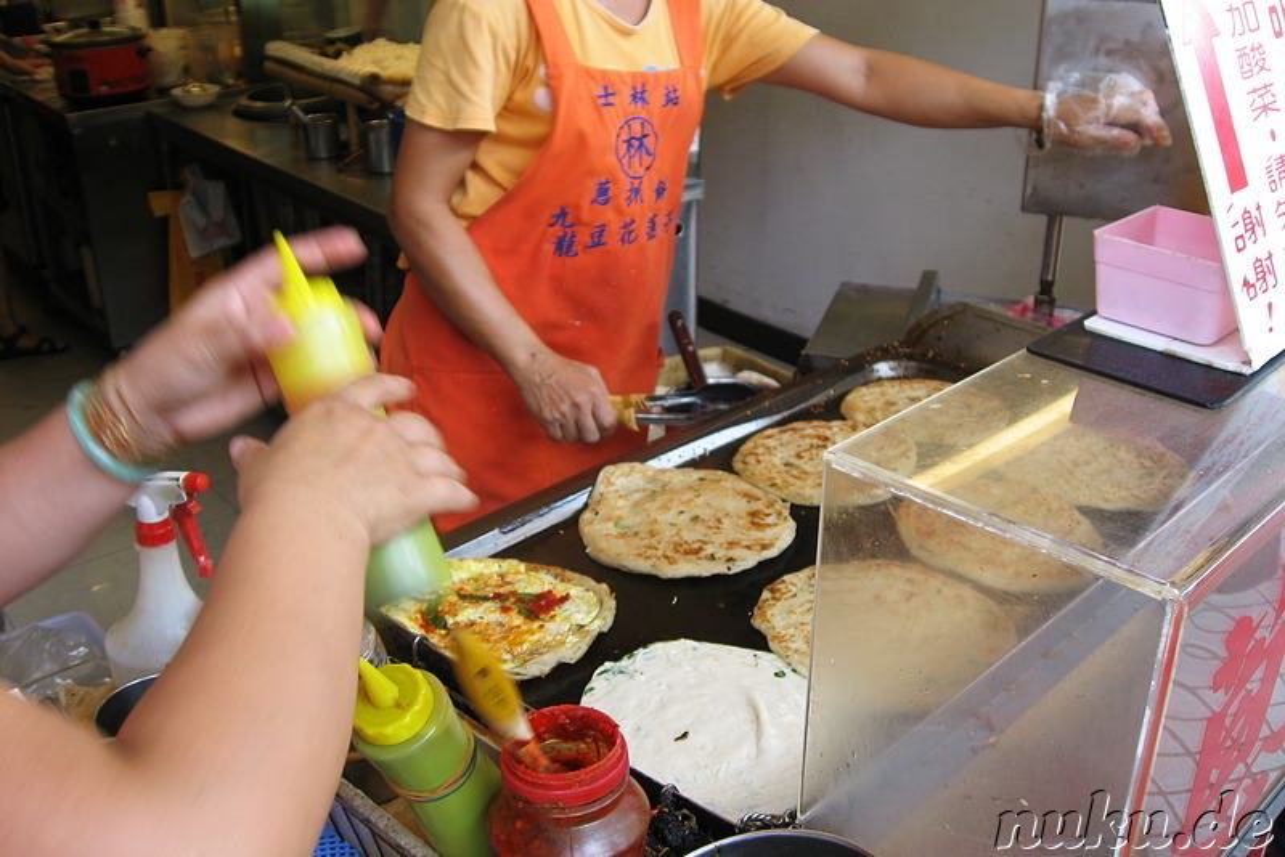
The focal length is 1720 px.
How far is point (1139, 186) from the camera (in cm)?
191.5
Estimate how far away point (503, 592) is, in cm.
163.2
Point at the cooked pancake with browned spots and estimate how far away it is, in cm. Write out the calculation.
Pixel: (681, 522)
Edges: (580, 515), (794, 528)
Size in pixels = √((794 - 580)² + (528 - 515)²) = 214 px
True size ≈ 21.8 cm
Depth = focal length · true size / size in pixels = 1720 · 21.8 / 214 = 175.2 cm
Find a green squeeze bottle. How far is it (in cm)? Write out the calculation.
Pixel: (330, 371)
Edges: (275, 233), (413, 592)
Size in pixels = √((413 - 275)² + (592 - 233)²) = 385 px
True size ≈ 24.8 cm
Depth = focal length · true size / size in pixels = 1720 · 24.8 / 385 = 110.8 cm
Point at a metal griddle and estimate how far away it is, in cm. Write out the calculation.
Pixel: (641, 591)
Edges: (434, 673), (940, 360)
Size in pixels = √((940 - 434)² + (673 - 360)²) = 595 px
True size ≈ 59.7 cm
Depth = focal length · true size / size in pixels = 1720 · 59.7 / 595 = 172.6 cm
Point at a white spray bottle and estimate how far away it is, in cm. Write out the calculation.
Pixel: (159, 576)
Edges: (140, 676), (180, 471)
Size in pixels = √((180 - 140)² + (676 - 471)²) = 209 px
True size ≈ 17.0 cm
Depth = focal length · true size / size in pixels = 1720 · 17.0 / 209 = 139.9 cm
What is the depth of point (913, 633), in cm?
120.3
